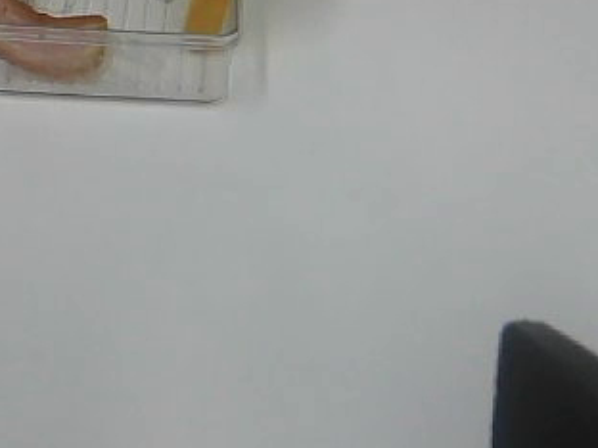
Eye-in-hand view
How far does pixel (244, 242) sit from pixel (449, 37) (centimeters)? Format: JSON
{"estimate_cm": 17.6}

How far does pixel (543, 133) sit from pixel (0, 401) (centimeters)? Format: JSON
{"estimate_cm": 28.6}

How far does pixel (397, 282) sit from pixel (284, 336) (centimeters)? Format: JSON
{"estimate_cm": 5.7}

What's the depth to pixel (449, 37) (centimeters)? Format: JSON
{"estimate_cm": 52.1}

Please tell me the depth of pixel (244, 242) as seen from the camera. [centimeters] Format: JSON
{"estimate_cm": 42.9}

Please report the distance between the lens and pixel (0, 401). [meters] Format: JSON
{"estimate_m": 0.371}

